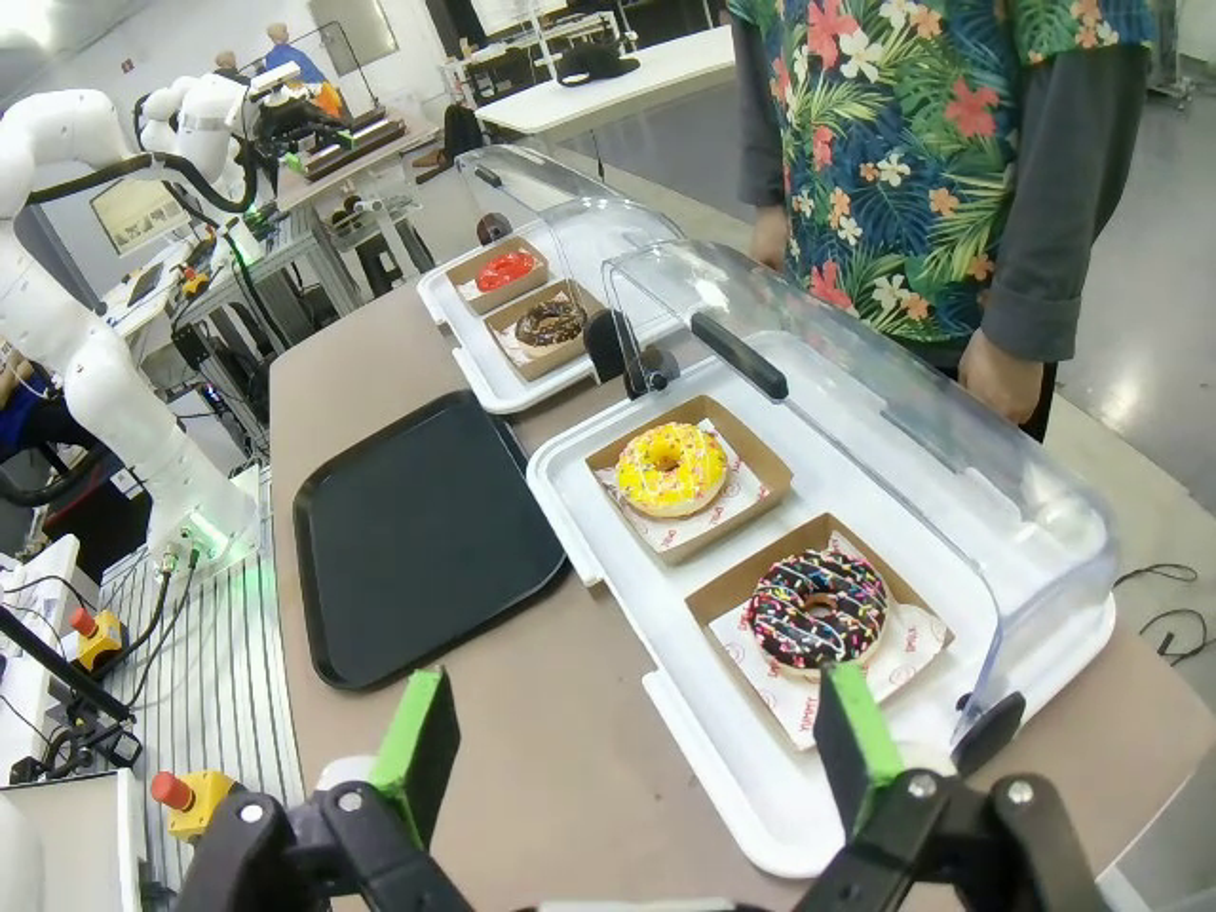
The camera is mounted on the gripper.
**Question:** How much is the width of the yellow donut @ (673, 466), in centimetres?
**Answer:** Around 9.4 centimetres, I'd say.

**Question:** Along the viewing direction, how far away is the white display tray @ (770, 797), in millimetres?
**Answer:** 383 millimetres, roughly.

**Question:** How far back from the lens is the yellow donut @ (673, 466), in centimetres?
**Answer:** I'd estimate 58.6 centimetres.

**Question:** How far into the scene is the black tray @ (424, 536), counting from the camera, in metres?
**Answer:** It's 0.653 metres away.

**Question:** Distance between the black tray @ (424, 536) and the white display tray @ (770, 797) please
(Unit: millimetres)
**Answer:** Around 413 millimetres.

